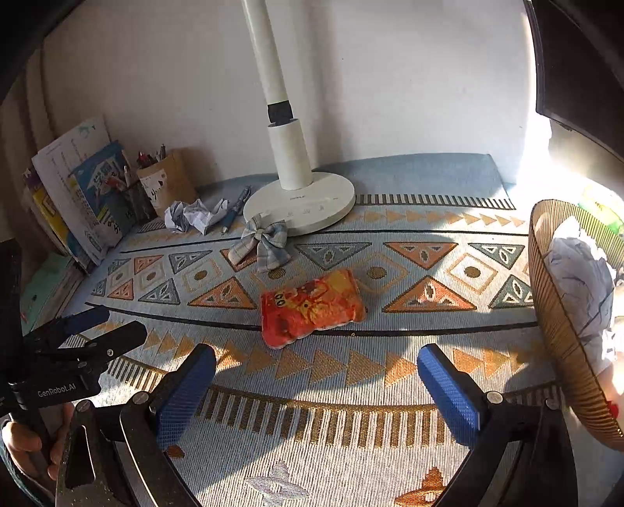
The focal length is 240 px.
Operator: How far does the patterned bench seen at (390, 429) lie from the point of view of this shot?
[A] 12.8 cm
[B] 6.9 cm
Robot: A
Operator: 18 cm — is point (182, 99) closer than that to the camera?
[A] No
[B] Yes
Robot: A
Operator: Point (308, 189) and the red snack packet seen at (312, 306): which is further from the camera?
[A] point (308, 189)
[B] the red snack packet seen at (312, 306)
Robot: A
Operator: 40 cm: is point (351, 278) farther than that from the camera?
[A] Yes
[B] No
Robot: B
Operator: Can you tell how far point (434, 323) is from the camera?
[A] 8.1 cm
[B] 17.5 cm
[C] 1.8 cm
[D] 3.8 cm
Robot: B
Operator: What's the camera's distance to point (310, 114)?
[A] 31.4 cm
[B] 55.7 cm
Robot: A
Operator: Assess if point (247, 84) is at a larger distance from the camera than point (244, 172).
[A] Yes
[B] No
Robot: B
